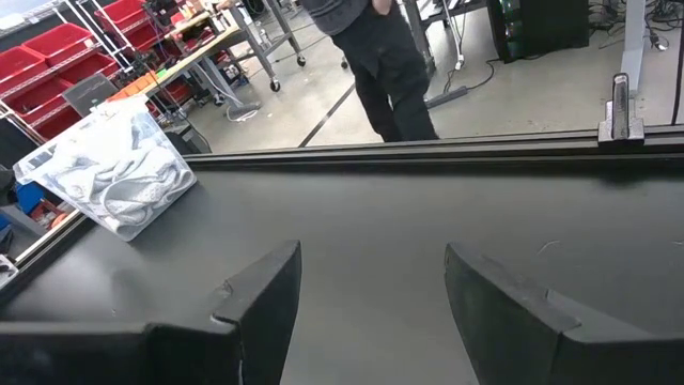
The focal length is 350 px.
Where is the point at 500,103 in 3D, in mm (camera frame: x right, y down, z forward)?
(865, -505, 1891)

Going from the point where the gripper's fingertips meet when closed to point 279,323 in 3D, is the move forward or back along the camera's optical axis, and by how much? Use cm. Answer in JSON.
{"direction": "back", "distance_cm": 2.9}

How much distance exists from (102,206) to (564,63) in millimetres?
2235

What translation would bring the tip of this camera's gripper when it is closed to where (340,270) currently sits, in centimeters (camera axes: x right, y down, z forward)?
(-1.3, 4.5, 18.5)

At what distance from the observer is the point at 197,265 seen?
15.52 inches

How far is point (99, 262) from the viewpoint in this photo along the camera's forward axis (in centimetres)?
50.9

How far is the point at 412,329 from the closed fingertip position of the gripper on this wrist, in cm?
14.0

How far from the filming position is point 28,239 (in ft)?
8.47

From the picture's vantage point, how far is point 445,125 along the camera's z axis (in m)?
1.96

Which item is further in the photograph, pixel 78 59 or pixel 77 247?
pixel 78 59

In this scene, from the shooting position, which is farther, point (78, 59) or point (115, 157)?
point (78, 59)

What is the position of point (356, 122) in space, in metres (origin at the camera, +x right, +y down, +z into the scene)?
(0.095, -0.522, 2.483)

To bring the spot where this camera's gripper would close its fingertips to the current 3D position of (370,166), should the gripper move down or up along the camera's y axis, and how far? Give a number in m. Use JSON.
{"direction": "up", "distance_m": 0.052}

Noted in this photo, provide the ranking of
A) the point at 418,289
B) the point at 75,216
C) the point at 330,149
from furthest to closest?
the point at 75,216, the point at 330,149, the point at 418,289

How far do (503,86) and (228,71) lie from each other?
3700 mm

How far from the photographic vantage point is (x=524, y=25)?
2.01 m

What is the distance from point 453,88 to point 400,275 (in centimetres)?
220.8

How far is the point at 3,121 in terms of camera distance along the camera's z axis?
2960 millimetres

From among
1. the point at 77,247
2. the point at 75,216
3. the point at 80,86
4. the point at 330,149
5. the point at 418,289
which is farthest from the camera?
the point at 80,86

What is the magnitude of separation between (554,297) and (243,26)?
4.02 metres

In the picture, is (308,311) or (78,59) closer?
(308,311)

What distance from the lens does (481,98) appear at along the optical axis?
78.80 inches

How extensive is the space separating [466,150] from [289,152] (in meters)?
0.24

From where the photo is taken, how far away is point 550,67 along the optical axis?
1.92 metres

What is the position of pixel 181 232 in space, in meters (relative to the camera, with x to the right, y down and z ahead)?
(-0.221, 0.051, 0.470)

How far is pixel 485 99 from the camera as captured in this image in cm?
197.0

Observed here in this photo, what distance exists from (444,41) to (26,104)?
3.84m
